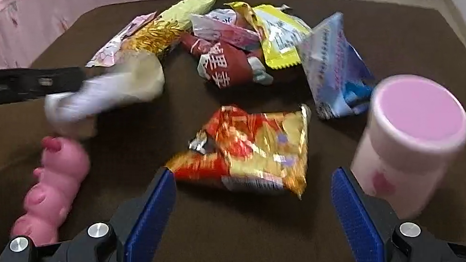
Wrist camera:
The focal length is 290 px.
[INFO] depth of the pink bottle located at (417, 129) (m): 0.113
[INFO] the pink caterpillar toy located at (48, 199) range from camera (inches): 5.6
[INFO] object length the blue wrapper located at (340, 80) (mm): 67
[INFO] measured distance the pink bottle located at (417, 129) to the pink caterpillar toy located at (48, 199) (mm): 208
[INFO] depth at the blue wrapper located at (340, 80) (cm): 20.0
